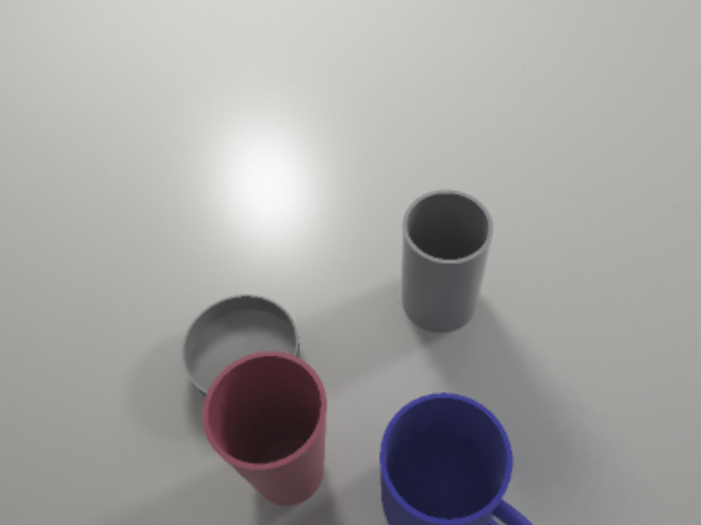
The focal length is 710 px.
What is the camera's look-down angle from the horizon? 57 deg
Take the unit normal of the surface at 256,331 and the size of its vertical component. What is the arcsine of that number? 90 deg
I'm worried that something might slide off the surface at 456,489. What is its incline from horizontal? 0 deg
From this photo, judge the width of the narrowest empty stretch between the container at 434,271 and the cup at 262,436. 10.6 centimeters
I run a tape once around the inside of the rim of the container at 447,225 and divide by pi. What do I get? 5.4 centimeters
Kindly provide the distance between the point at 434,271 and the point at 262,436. 15.5 centimeters
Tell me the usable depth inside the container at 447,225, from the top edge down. 9.4 centimeters
